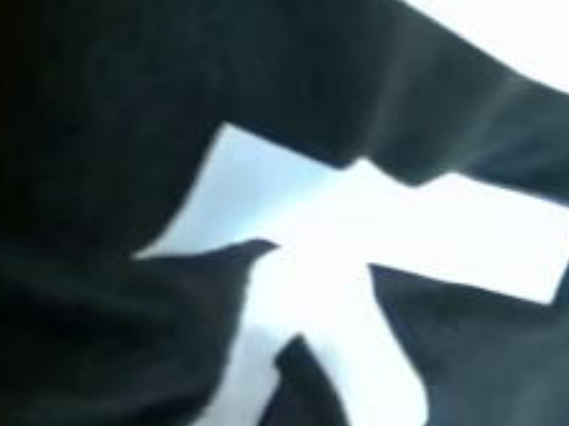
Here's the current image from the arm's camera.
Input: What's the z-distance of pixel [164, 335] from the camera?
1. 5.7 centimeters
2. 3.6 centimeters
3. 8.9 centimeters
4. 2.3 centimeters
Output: 3
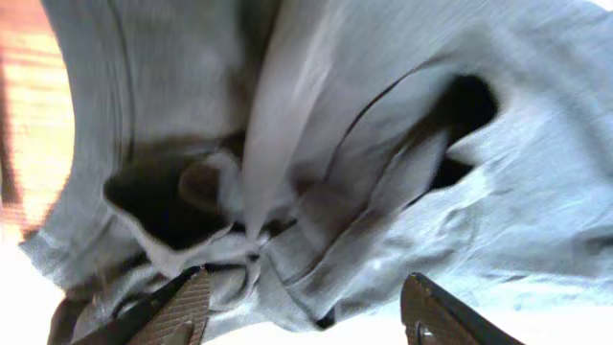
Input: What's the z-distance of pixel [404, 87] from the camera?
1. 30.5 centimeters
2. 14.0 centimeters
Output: 2
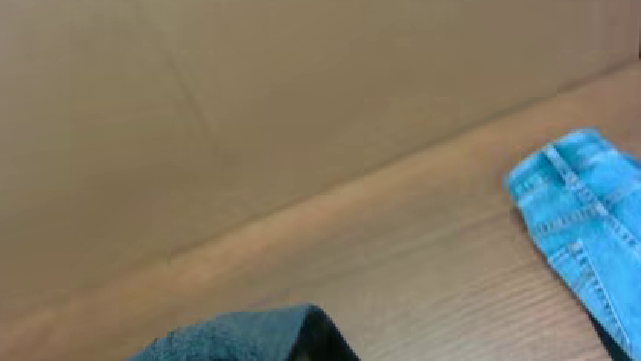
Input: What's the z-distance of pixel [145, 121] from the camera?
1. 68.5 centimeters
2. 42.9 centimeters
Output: 1
